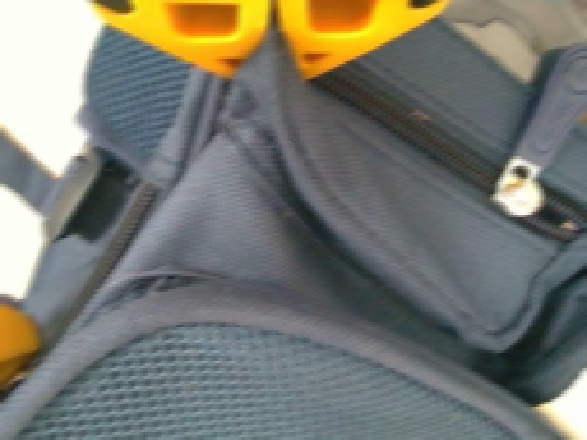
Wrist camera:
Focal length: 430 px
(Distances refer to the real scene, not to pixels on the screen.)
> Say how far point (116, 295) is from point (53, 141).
around 7.4 inches
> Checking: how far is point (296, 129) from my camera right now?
around 3.3 inches
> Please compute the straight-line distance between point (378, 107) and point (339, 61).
around 1.4 inches
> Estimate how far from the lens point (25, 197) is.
around 9.4 inches
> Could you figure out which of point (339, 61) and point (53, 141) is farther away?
point (53, 141)
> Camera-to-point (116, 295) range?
around 3.3 inches
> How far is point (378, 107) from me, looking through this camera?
around 4.5 inches
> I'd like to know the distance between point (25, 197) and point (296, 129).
around 8.6 inches
